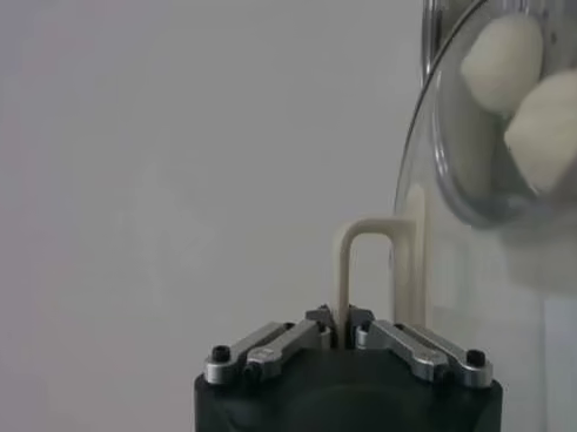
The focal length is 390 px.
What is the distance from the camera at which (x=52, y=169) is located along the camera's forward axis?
58.8 centimetres

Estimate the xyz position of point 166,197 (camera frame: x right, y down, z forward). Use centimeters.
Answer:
(-17.3, -2.6, 57.0)

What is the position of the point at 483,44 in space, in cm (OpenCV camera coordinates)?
(15.1, -13.3, 28.6)

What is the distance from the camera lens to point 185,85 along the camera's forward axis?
1.835 ft

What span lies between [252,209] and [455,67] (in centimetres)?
32.7

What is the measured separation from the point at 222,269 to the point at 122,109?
27.1 cm

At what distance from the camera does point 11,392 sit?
1.944ft

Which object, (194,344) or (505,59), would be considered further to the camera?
(194,344)

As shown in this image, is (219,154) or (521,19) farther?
(219,154)

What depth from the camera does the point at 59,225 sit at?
1.933 ft

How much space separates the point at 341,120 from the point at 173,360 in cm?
41.7

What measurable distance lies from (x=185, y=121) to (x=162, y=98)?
0.153 ft

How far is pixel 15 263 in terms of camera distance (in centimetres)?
59.5

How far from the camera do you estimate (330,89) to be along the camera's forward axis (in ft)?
1.778

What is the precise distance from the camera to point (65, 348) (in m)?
0.588

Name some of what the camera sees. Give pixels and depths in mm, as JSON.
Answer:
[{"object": "baozi", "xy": [557, 113], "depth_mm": 208}]

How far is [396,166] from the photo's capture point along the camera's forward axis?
53.8 centimetres

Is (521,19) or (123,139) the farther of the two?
(123,139)
